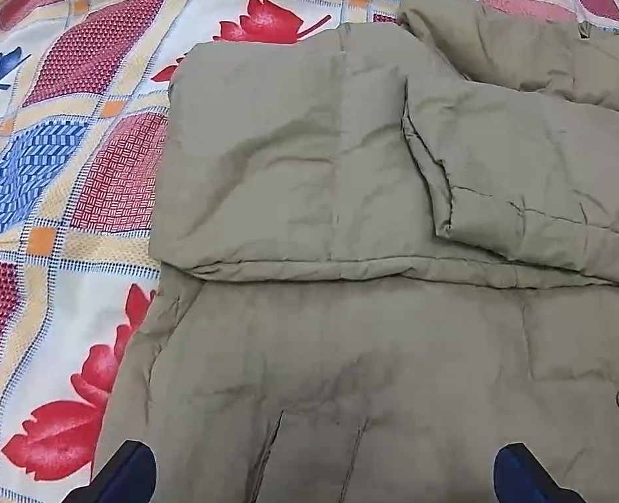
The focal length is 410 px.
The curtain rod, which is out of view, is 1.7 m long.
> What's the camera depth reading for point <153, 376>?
17.6 centimeters
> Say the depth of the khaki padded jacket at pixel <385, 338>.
17.7 centimeters
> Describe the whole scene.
A folded olive-khaki garment lies on a colourful fabric printed with red leaves, checks and patterned patches. Two dark gripper tips show at the bottom left and bottom right.
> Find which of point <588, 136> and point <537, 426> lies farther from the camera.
point <588, 136>
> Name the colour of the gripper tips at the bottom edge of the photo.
Dark navy blue.
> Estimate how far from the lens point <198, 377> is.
17.2 centimeters
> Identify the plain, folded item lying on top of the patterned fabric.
A garment, probably a jacket.
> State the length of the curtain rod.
The curtain rod is 1.7 m long.
